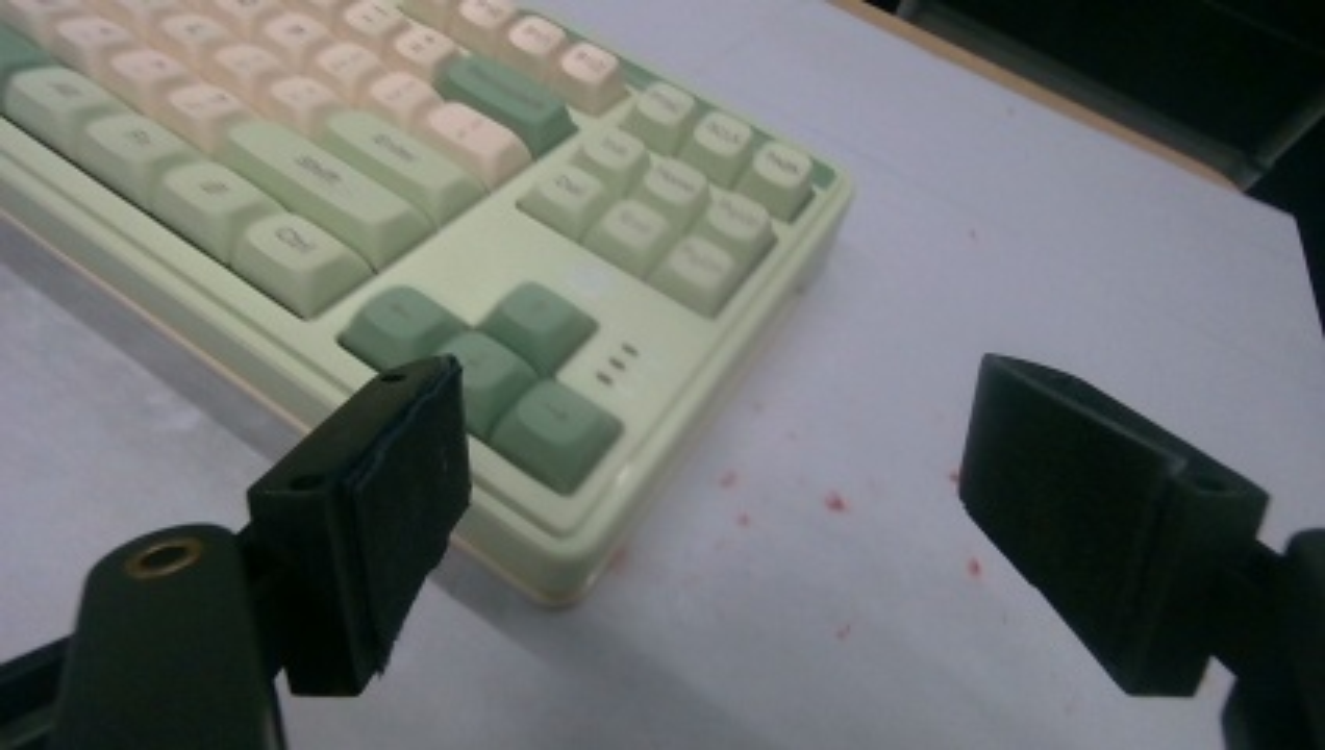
- How wide is the Ctrl key at 292,257 from the gripper's point of view, in metres? Just the number.
= 0.023
- Guess how far the Ctrl key at 292,257 is from the lens. (Unit: metres) Just the number.
= 0.137
- Please compute the straight-line distance between the Ctrl key at 292,257 and the keyboard at 370,185. (Unit: metres) Just the number.
= 0.028
- Estimate the distance from the camera to the keyboard. (Unit: metres) Just the number.
= 0.155
